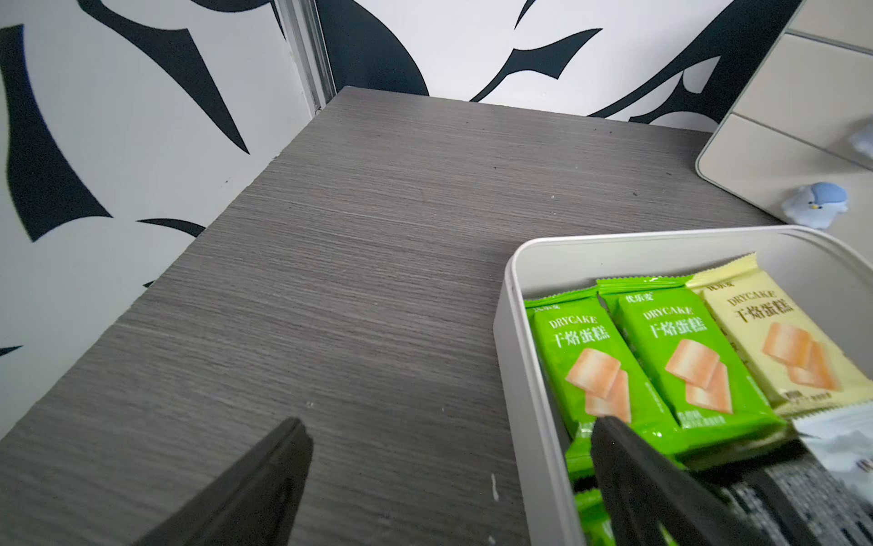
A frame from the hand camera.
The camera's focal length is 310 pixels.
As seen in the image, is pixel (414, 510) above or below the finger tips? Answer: Pixel (414, 510) appears below the finger tips in the image.
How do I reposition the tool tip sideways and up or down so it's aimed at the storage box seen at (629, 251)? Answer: Lining the jaws up with the storage box requires a translation of 105 mm to the right and 18 mm up.
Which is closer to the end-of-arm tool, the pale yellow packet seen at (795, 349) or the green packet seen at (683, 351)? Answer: If you compare the pale yellow packet seen at (795, 349) and the green packet seen at (683, 351), the one nearest the gripper jaws is the green packet.
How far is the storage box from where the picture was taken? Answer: From the lens, the storage box is about 169 mm away.
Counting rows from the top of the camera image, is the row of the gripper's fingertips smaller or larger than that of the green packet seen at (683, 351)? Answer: The row number is larger for the gripper's fingertips.
